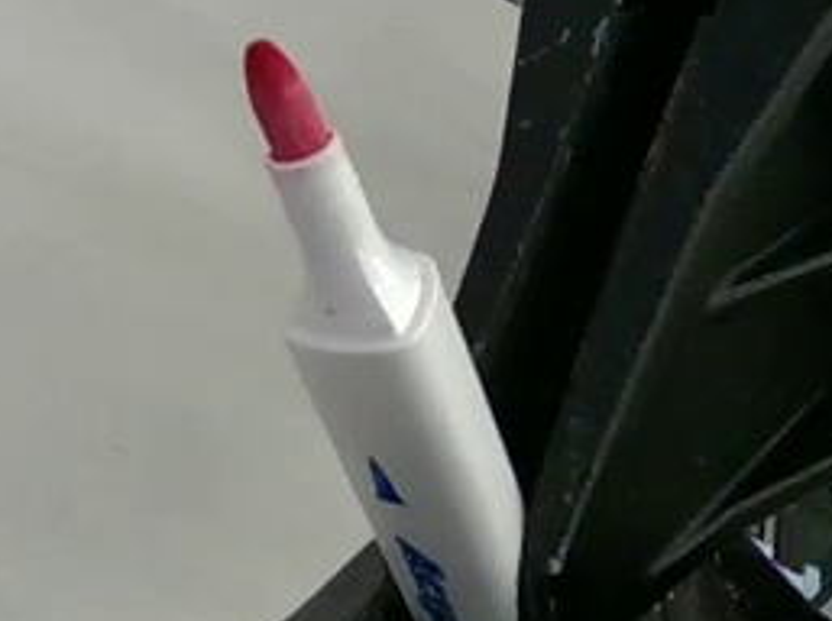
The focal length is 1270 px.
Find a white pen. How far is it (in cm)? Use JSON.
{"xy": [373, 337], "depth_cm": 9.1}
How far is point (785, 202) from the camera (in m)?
0.132
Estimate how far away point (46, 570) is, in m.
0.352
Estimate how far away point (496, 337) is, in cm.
11.9
